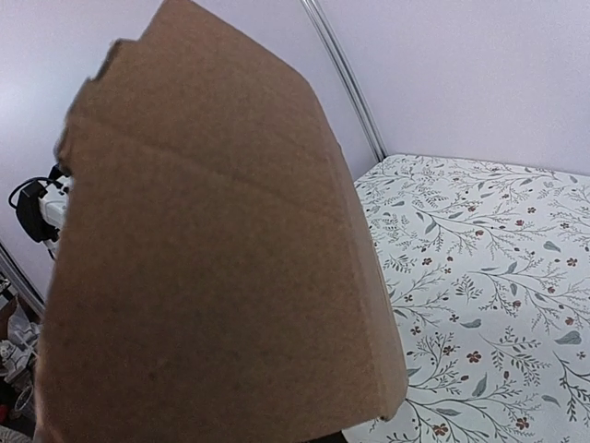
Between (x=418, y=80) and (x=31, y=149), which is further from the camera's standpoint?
(x=418, y=80)

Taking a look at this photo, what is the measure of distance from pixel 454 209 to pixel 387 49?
1.374 feet

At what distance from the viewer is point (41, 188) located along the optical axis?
1.005 feet

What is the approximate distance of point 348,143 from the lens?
89.6cm

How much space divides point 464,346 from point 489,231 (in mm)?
222

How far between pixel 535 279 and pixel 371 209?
40.7cm

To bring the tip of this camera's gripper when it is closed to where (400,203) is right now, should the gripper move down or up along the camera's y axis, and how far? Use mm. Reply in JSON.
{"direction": "up", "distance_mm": 87}

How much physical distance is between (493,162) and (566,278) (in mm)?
374

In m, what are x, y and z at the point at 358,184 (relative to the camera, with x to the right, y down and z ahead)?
(0.168, -0.095, 0.838)

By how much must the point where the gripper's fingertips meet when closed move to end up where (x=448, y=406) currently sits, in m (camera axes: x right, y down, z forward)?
(0.165, 0.151, 0.180)

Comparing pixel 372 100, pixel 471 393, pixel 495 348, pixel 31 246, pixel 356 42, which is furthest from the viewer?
pixel 372 100

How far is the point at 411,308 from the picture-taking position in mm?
420

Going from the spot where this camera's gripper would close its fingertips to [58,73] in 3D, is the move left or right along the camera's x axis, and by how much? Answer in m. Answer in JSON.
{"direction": "left", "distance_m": 0.519}

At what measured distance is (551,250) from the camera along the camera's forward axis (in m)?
0.352

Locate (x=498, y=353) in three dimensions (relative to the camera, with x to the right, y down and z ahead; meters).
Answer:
(0.235, 0.156, 0.291)

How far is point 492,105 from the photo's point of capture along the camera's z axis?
53.2cm

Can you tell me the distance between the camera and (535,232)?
15.63 inches

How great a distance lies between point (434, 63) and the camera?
58.7cm

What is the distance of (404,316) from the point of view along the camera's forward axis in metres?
0.416

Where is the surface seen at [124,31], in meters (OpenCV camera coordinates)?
(-0.386, -0.422, 0.549)

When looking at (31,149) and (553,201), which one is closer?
(553,201)

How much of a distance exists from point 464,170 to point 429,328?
420 mm

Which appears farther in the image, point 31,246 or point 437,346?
point 31,246

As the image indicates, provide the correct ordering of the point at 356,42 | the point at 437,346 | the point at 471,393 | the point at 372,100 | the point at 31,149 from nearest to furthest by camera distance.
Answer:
1. the point at 471,393
2. the point at 437,346
3. the point at 31,149
4. the point at 356,42
5. the point at 372,100

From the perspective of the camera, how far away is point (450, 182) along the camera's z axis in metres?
0.633

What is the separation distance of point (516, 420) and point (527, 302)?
15.9 cm

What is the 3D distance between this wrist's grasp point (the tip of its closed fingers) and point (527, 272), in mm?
413
